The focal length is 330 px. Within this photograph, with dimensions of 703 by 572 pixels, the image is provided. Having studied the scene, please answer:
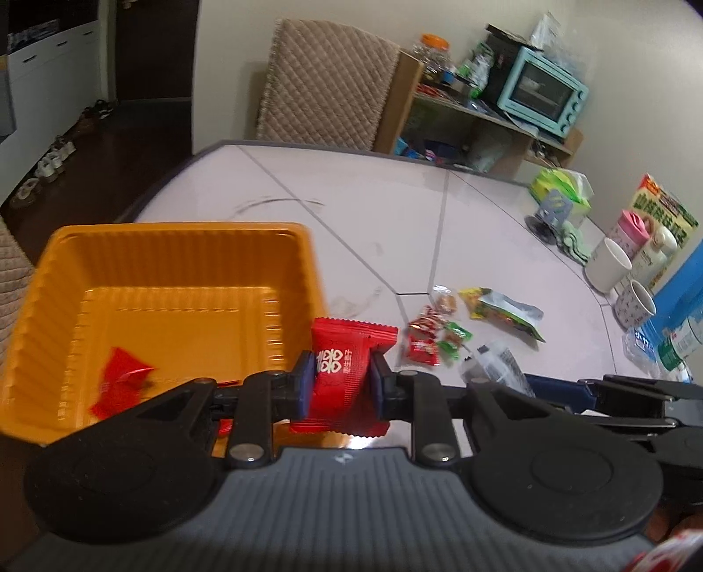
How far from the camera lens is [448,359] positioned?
33.6 cm

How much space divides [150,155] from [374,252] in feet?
6.339

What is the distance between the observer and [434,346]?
0.328m

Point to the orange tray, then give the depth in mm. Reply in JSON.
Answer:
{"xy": [176, 247], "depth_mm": 286}

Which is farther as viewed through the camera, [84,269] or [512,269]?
[512,269]

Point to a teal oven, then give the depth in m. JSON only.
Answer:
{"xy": [543, 90], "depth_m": 1.022}

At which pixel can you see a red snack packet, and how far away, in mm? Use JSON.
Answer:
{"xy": [341, 365], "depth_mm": 143}

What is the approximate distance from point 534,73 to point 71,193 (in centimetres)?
236.9

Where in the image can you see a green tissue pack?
[560,189]

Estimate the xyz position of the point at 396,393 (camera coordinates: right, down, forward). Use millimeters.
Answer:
(18, 38, 102)

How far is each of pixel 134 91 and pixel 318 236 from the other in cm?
296.9

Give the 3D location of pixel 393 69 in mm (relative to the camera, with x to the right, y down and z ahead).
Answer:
(178, -733, 974)

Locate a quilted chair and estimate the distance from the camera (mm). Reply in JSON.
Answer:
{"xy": [325, 84], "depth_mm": 986}

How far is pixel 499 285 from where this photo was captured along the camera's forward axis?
0.441 meters

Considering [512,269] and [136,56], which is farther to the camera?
[136,56]

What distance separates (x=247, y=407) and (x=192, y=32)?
9.546 ft

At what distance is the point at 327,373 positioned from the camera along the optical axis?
140 millimetres

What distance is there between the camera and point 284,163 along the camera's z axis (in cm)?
52.0

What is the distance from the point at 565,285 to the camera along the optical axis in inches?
19.30

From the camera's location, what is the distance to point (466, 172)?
26.76 inches

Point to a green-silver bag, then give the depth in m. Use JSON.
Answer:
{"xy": [505, 313], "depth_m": 0.372}

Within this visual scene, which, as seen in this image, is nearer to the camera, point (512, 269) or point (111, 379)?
point (111, 379)

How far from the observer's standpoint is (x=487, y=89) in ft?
3.577
